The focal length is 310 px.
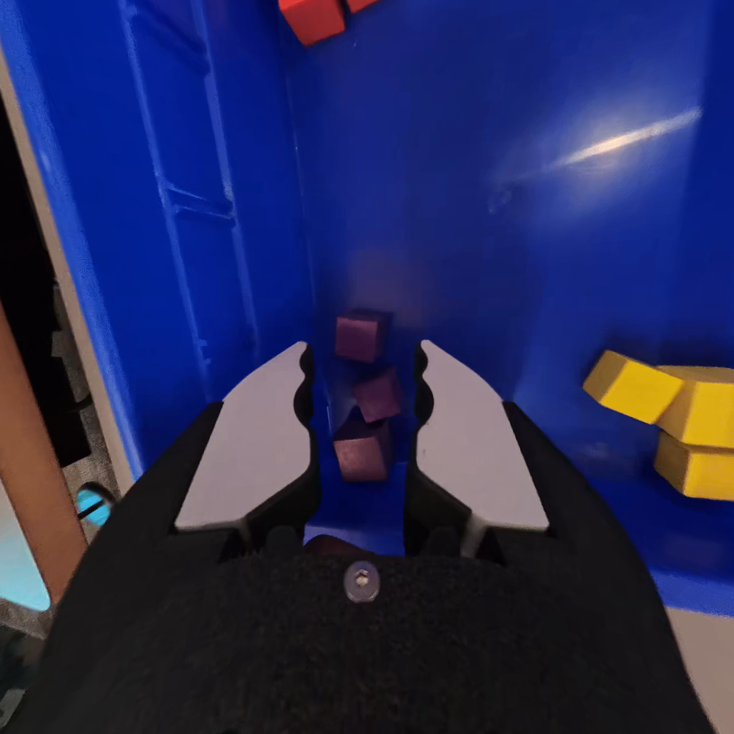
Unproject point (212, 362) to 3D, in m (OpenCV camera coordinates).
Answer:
(-0.055, -0.001, 0.109)

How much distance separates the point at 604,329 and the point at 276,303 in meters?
0.145

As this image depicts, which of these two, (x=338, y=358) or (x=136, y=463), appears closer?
(x=136, y=463)

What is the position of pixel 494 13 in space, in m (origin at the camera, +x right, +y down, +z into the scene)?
(0.049, -0.135, 0.117)

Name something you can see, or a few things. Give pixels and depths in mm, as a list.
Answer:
- blue box (476, 198): 135 mm

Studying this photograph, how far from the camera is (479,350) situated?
0.151 meters

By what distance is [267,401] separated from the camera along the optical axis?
92 mm

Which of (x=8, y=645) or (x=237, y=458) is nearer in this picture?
(x=237, y=458)

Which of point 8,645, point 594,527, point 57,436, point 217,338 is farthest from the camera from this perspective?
point 8,645

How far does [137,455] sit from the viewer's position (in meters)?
0.087

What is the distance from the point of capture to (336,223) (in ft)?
0.503

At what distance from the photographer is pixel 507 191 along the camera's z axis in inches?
5.17

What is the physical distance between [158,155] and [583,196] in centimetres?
15.3

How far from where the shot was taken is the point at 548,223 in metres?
0.130

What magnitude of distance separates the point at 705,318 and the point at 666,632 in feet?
0.438

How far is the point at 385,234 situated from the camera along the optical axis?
149 millimetres

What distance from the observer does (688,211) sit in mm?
117

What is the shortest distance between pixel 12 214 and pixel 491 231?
1.025ft
